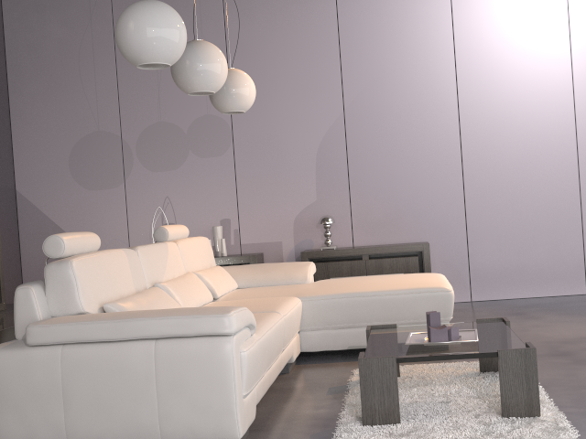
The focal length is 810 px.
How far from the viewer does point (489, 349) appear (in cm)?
321

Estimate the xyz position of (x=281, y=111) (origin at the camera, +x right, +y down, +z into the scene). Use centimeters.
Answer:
(-10, -96, 719)

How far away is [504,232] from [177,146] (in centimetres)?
298

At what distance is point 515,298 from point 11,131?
4.74 m

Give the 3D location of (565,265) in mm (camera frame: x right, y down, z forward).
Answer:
(2364, 402, 6883)

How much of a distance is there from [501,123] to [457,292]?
152 centimetres

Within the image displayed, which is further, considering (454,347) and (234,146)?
(234,146)

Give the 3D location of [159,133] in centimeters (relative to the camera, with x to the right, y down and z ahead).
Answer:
(-118, -77, 733)

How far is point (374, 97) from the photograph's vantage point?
7079 mm

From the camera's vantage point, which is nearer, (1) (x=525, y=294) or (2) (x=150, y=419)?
(2) (x=150, y=419)

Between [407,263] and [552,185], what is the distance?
4.86ft

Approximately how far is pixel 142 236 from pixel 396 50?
9.14 ft

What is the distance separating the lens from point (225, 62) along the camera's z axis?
4.44m

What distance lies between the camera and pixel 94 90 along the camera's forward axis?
292 inches

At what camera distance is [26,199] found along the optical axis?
7502 millimetres

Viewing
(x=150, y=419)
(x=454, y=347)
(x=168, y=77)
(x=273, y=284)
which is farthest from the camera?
(x=168, y=77)

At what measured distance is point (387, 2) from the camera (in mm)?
7053

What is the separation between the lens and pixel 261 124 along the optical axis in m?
7.21

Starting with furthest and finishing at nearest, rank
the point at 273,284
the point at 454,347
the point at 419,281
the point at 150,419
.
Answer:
the point at 273,284, the point at 419,281, the point at 454,347, the point at 150,419

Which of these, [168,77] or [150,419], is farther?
[168,77]

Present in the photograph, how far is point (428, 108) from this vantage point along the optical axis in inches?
276

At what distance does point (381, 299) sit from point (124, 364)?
202cm

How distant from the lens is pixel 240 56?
23.7ft
